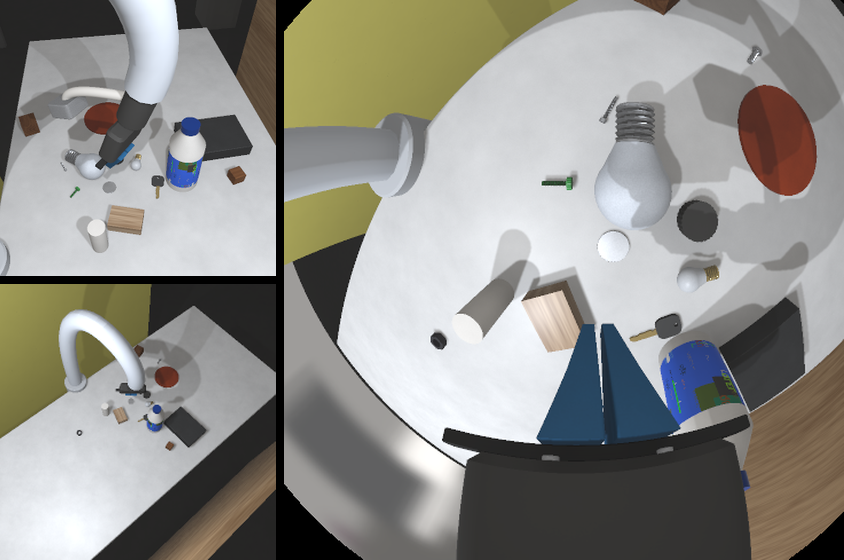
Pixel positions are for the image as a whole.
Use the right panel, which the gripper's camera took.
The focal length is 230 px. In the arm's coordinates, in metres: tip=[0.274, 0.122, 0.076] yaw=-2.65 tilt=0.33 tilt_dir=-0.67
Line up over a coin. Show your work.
Coin: at (613, 246)
Spot straight below the gripper: (602, 263)
Offset right in the picture ~ 0.008 m
Offset up in the picture ~ 0.014 m
Picture right, in the arm's axes = (cos(yaw), sin(yaw)) = (cos(-2.65), sin(-2.65)) = (-0.882, -0.472)
Picture up, in the arm's axes = (-sin(yaw), cos(yaw)) = (0.472, -0.882)
Move = offset right * picture right + offset up * picture up = 0.008 * (-0.882, -0.472) + 0.014 * (0.472, -0.882) = (0.000, -0.016) m
New position = tip + move = (0.274, 0.122) + (0.000, -0.016) = (0.274, 0.106) m
Distance to move = sqrt(0.000**2 + (-0.016)**2) = 0.016 m
Lined up to begin with (within 0.02 m)? 0.016 < 0.02, so yes
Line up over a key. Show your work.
Key: at (662, 328)
Spot straight below the gripper: (602, 263)
Offset right in the picture ~ 0.059 m
Offset up in the picture ~ -0.060 m
Picture right, in the arm's axes = (cos(yaw), sin(yaw)) = (cos(-2.65), sin(-2.65)) = (-0.882, -0.472)
Picture up, in the arm's axes = (-sin(yaw), cos(yaw)) = (0.472, -0.882)
Move = offset right * picture right + offset up * picture up = 0.059 * (-0.882, -0.472) + (-0.060) * (0.472, -0.882) = (-0.080, 0.025) m
New position = tip + move = (0.274, 0.122) + (-0.080, 0.025) = (0.194, 0.147) m
Distance to move = sqrt((-0.080)**2 + 0.025**2) = 0.084 m
Lined up to begin with (within 0.02 m)? 0.084 >= 0.02, so no
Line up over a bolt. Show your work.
Bolt: at (560, 184)
Spot straight below the gripper: (602, 263)
Offset right in the picture ~ -0.032 m
Offset up in the picture ~ 0.063 m
Picture right, in the arm's axes = (cos(yaw), sin(yaw)) = (cos(-2.65), sin(-2.65)) = (-0.882, -0.472)
Picture up, in the arm's axes = (-sin(yaw), cos(yaw)) = (0.472, -0.882)
Move = offset right * picture right + offset up * picture up = -0.032 * (-0.882, -0.472) + 0.063 * (0.472, -0.882) = (0.058, -0.040) m
New position = tip + move = (0.274, 0.122) + (0.058, -0.040) = (0.332, 0.082) m
Distance to move = sqrt(0.058**2 + (-0.040)**2) = 0.070 m
Lined up to begin with (within 0.02 m)? 0.070 >= 0.02, so no
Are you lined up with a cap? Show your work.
Cap: at (698, 220)
Spot straight below the gripper: (602, 263)
Offset right in the picture ~ 0.070 m
Offset up in the picture ~ 0.041 m
Picture right, in the arm's axes = (cos(yaw), sin(yaw)) = (cos(-2.65), sin(-2.65)) = (-0.882, -0.472)
Picture up, in the arm's axes = (-sin(yaw), cos(yaw)) = (0.472, -0.882)
Move = offset right * picture right + offset up * picture up = 0.070 * (-0.882, -0.472) + 0.041 * (0.472, -0.882) = (-0.042, -0.069) m
New position = tip + move = (0.274, 0.122) + (-0.042, -0.069) = (0.232, 0.053) m
Distance to move = sqrt((-0.042)**2 + (-0.069)**2) = 0.081 m
Lined up (within 0.02 m)? 0.081 >= 0.02, so no
